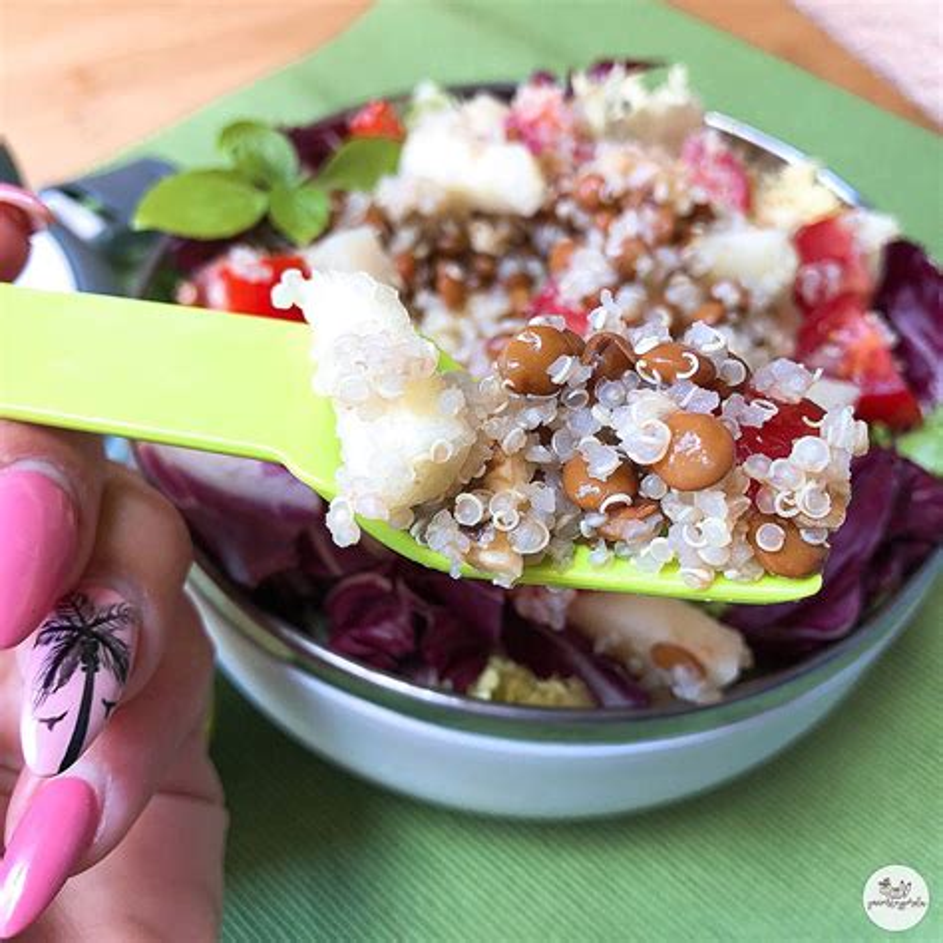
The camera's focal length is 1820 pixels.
1. Say the depth of the basil leaf located at (201, 205). Use a full sentence.
In this image, the depth of the basil leaf located at (201, 205) is roughly 31.9 cm.
2. Say the depth of the purple lettuce leaf located at (251, 516). Use a full sentence.
In this image, the depth of the purple lettuce leaf located at (251, 516) is roughly 28.3 cm.
3. Say the depth of the red tomato piece located at (858, 359). Use a full sentence.
In this image, the depth of the red tomato piece located at (858, 359) is roughly 31.3 cm.
